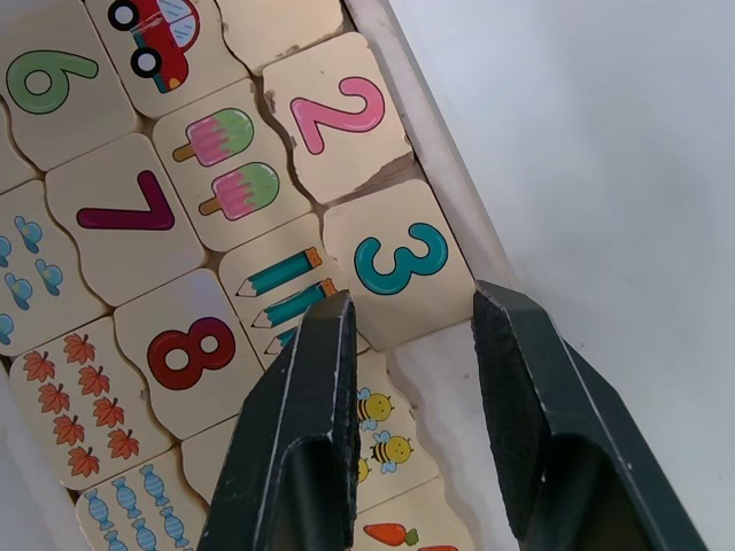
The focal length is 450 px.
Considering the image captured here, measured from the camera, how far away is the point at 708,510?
119 mm

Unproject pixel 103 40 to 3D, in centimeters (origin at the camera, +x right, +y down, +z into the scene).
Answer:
(-6.3, -5.6, 10.7)

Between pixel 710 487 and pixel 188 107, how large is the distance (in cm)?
16.7

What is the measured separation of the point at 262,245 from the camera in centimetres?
10.9

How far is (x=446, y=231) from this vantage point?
109mm

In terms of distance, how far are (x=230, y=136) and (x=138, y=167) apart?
2.3 centimetres

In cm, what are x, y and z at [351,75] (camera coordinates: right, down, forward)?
(-0.4, -4.8, 10.8)

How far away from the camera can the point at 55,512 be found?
0.112 meters

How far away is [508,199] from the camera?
0.113 metres

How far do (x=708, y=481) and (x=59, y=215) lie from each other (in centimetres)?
18.0

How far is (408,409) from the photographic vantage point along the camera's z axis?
0.366 feet

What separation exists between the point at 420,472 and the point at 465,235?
6.0 cm

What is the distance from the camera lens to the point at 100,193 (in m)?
0.107

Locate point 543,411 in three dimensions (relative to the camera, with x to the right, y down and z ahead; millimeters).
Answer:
(24, 19, 61)

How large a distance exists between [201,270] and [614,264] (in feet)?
0.343

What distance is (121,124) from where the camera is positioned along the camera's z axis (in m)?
0.107

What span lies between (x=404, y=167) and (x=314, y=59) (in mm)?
34

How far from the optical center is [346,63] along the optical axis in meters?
0.108
